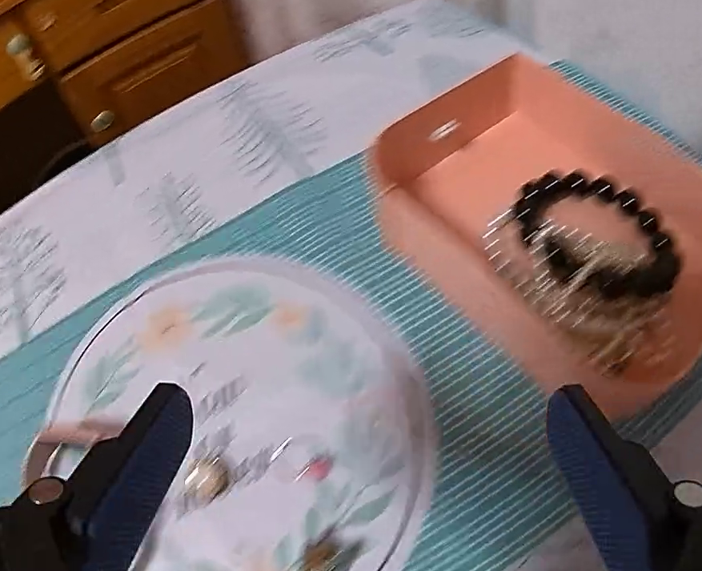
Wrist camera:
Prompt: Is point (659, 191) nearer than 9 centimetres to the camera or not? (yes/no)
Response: No.

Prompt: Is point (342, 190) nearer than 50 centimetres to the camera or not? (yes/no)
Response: Yes.

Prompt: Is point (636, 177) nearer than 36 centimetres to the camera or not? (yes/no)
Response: Yes.

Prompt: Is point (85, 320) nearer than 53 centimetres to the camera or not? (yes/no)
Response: Yes.

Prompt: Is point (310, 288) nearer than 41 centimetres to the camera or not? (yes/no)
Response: Yes.

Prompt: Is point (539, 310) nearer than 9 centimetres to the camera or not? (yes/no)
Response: No.

